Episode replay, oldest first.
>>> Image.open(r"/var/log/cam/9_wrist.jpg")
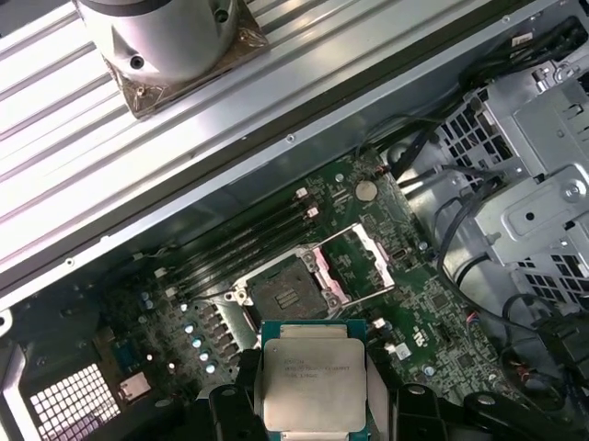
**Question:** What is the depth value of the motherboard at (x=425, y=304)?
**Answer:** It's about 337 mm away.

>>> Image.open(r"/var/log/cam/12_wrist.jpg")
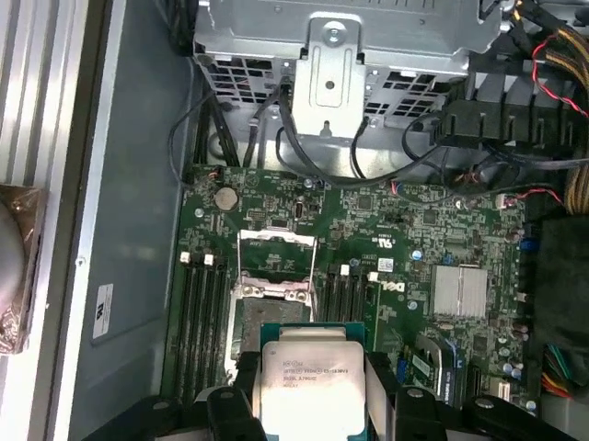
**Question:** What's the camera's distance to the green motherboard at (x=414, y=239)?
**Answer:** Looks like 322 mm.

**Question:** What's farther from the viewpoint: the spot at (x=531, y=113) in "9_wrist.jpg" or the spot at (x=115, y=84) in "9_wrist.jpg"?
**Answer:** The more distant is the spot at (x=115, y=84) in "9_wrist.jpg".

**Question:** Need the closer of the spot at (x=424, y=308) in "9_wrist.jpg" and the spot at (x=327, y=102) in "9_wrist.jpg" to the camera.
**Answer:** It looks like the spot at (x=327, y=102) in "9_wrist.jpg" is nearer.

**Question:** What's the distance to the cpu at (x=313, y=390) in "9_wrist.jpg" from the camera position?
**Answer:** Maybe 151 mm.

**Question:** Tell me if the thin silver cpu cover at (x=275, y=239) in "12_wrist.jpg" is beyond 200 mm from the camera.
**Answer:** Yes.

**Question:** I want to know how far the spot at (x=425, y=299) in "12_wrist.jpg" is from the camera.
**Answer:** Maybe 318 mm.

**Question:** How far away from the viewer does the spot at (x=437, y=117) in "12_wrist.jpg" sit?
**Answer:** Depth: 317 mm.

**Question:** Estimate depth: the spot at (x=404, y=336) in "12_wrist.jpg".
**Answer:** I'd say 316 mm.

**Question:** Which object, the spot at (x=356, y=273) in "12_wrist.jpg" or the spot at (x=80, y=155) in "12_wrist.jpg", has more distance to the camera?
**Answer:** Farther: the spot at (x=356, y=273) in "12_wrist.jpg"

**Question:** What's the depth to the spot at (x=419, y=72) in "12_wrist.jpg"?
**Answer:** 254 mm, roughly.

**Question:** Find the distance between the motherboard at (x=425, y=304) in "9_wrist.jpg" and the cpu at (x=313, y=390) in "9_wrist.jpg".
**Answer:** About 219 mm, straight-line.

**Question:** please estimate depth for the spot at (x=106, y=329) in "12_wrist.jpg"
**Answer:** Around 218 mm.

